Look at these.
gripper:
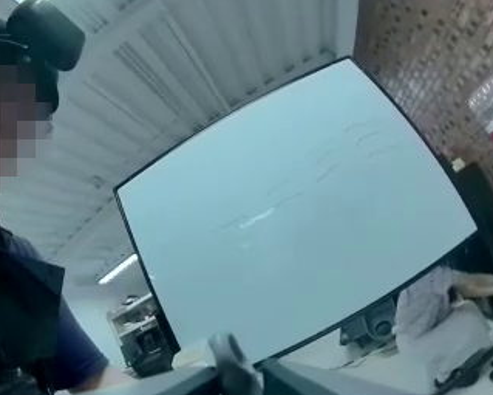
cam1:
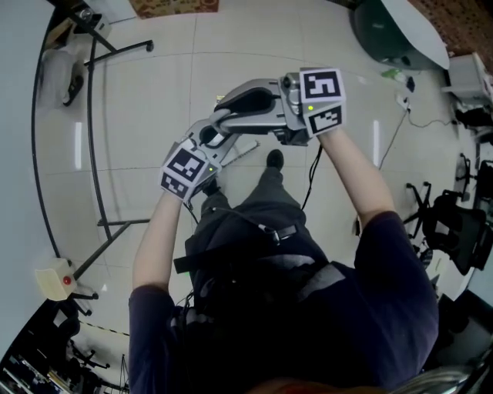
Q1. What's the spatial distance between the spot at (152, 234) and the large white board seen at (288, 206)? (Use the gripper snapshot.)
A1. 0.51 meters

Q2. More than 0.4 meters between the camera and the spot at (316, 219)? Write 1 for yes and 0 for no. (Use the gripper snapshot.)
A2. 1

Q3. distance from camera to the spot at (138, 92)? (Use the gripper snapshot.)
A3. 1.85 meters

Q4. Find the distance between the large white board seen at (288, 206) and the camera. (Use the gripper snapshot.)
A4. 0.77 meters

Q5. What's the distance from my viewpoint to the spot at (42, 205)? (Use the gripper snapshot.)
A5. 2.13 meters

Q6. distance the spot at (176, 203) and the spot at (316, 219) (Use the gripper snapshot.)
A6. 0.50 meters

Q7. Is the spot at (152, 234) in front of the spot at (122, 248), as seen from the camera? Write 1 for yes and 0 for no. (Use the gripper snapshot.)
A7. 1

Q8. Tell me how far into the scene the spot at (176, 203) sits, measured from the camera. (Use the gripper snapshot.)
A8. 0.85 meters

